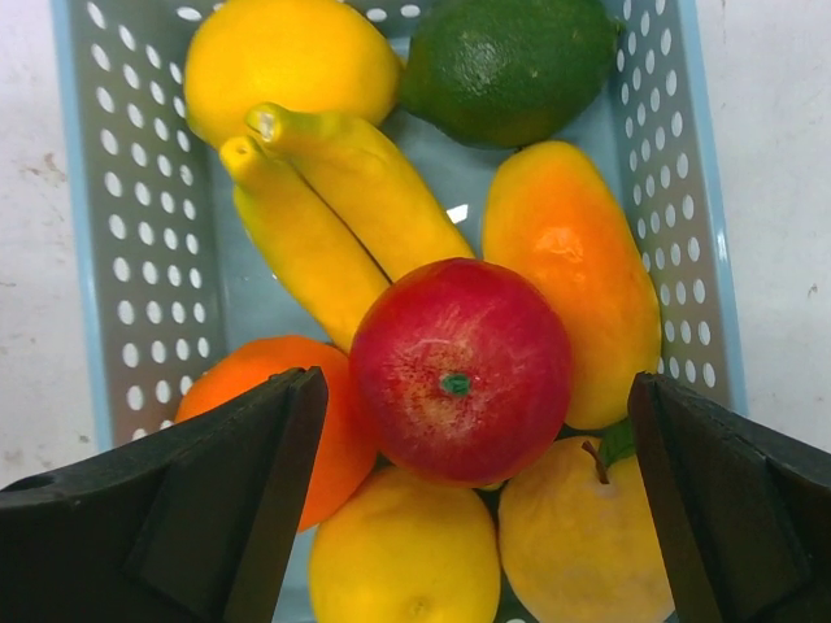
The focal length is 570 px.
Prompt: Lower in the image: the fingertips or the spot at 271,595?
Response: The spot at 271,595.

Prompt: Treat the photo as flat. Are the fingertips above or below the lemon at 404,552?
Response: Above.

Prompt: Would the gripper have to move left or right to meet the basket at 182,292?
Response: left

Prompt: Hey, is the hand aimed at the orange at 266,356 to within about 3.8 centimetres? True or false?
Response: False.

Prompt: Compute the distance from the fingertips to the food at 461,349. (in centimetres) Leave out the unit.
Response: 1.4

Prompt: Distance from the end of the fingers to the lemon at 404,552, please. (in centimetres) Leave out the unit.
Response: 8.2

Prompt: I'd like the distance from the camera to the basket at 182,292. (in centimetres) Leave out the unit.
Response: 22.7

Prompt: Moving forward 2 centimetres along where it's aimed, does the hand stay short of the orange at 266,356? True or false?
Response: True.

